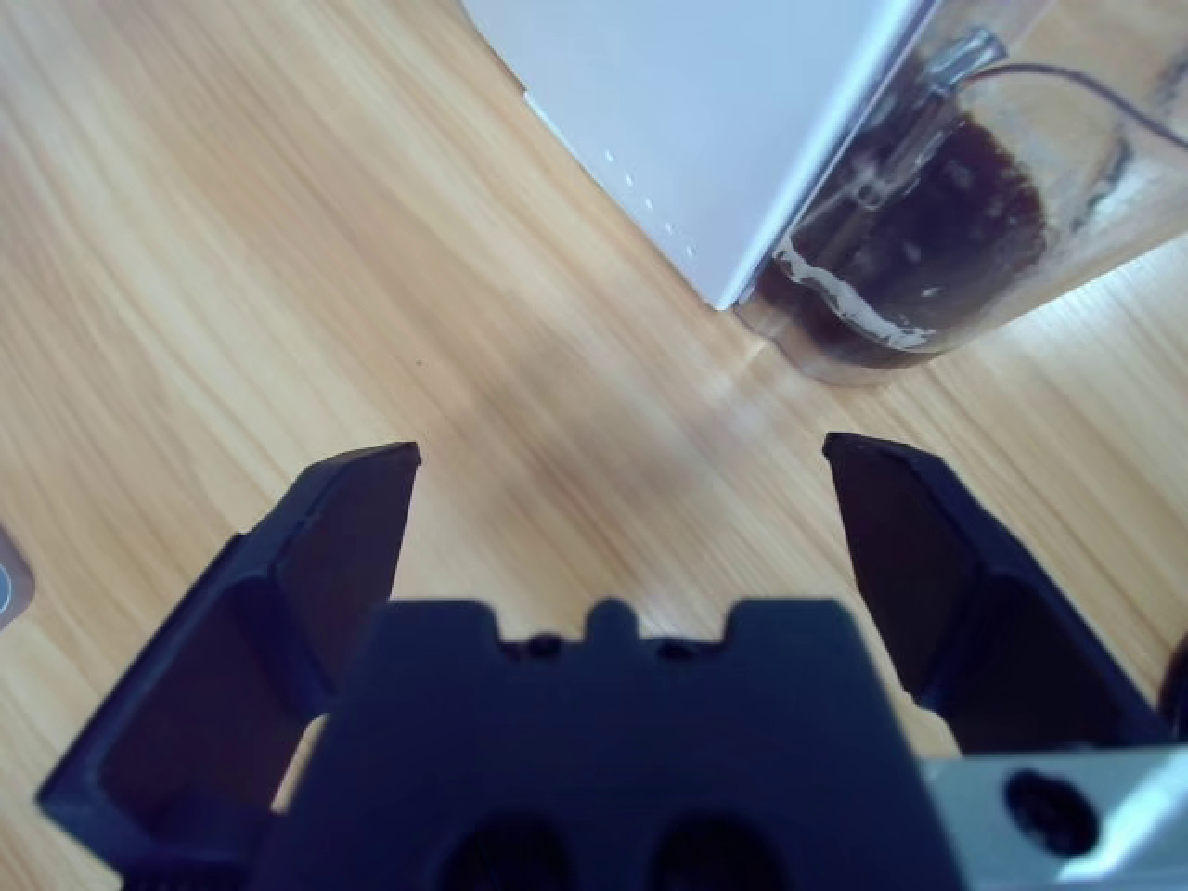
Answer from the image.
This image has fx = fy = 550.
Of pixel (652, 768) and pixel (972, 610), pixel (652, 768) is higher.
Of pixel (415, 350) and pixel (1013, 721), pixel (415, 350) is lower.
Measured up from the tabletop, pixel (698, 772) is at 168 mm.
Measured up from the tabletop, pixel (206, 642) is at 144 mm.
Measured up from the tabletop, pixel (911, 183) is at 102 mm.
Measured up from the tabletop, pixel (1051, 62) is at 139 mm.
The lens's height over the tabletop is 213 mm.
